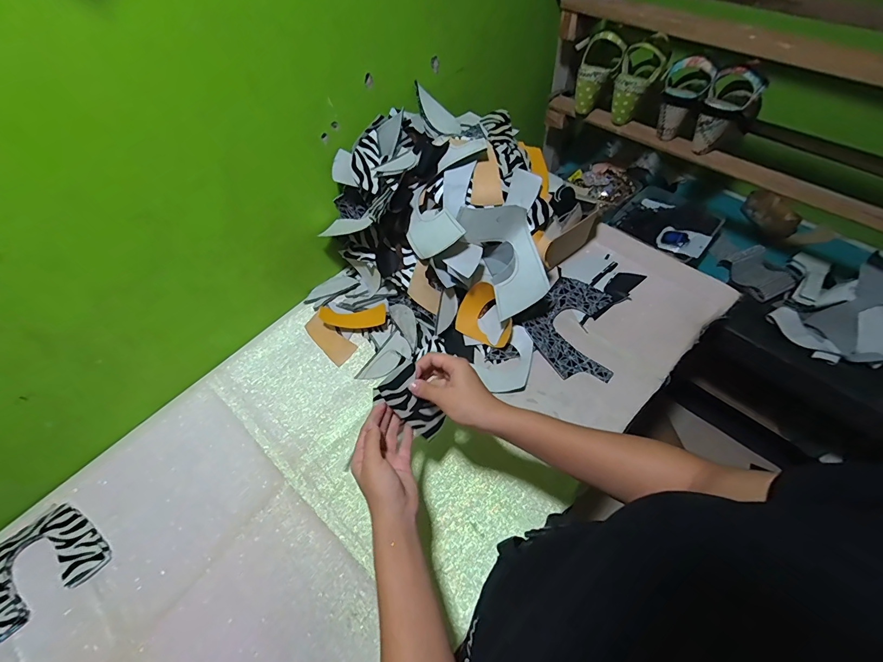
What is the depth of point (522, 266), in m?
0.606
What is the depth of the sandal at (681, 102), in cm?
73.8
